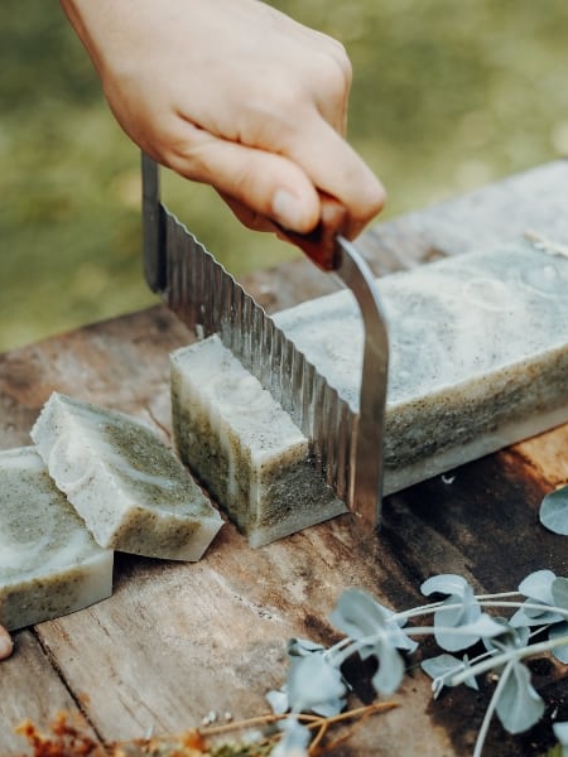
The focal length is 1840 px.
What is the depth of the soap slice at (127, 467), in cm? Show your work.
Edge pixels: (59, 393), (183, 562)
Real size ≈ 8.8 cm
Size in the image = sqrt((183 - 59)^2 + (562 - 393)^2) = 210 px
Distance = focal length * real size / size in the image = 1840 * 8.8 / 210 = 77.1 cm
